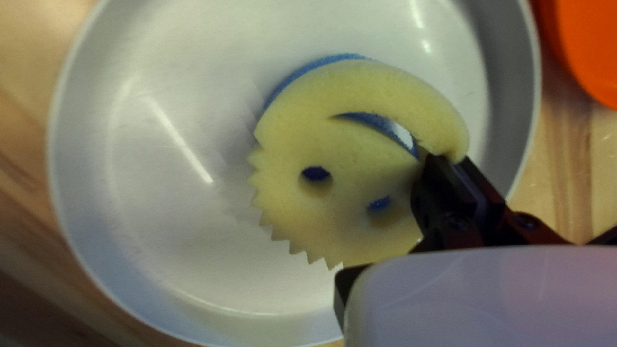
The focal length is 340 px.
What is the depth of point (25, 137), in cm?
15.4
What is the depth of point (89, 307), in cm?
20.2
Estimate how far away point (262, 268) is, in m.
0.22
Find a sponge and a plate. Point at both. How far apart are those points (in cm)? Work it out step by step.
Sponge: pixel (347, 141), depth ≈ 14.2 cm
Plate: pixel (161, 257), depth ≈ 19.4 cm
Gap in the image plane ≈ 11.6 cm
Depth gap = 19.4 - 14.2 = 5.2 cm
Straight-line distance = √(gap in the image plane² + depth gap²) = √(11.6² + 5.2²) = 12.7 cm
